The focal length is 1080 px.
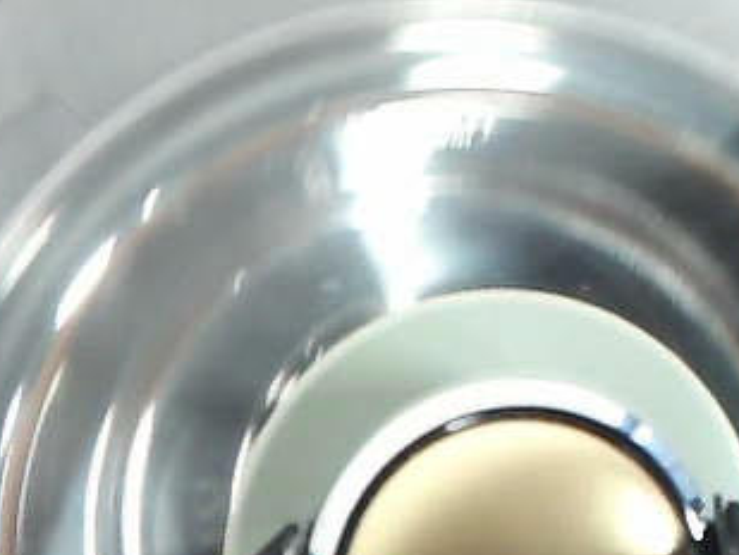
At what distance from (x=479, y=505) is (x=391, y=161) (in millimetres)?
88

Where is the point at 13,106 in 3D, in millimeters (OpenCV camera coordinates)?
(-55, -27, 182)

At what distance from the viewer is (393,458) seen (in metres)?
0.107

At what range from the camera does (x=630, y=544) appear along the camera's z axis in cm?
10.2

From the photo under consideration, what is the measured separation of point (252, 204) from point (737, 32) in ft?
0.278

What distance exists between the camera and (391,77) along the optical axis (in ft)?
0.597

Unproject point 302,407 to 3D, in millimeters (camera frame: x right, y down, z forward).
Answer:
(-8, 16, 138)

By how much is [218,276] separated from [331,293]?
0.018 metres

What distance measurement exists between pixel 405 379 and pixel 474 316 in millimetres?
12

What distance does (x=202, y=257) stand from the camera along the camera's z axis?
7.19 inches

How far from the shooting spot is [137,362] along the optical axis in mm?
180

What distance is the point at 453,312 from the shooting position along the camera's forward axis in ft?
0.446

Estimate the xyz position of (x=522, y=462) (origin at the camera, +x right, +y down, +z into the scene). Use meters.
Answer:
(0.015, 0.018, 0.105)

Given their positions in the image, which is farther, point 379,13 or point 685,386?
point 379,13

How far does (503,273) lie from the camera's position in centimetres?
18.0

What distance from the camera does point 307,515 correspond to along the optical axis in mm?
133

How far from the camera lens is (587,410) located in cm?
10.5

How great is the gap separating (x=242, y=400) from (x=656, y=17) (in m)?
0.092

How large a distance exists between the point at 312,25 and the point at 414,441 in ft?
0.317

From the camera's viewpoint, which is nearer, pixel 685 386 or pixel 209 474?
pixel 685 386
